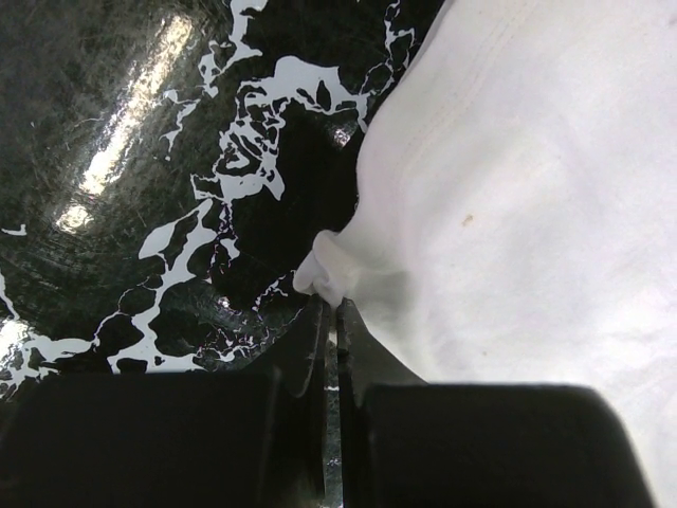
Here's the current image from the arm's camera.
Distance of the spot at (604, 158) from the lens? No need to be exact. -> About 14 cm
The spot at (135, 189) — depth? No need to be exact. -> About 12 cm
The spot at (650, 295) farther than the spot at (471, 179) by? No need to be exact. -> About 3 cm
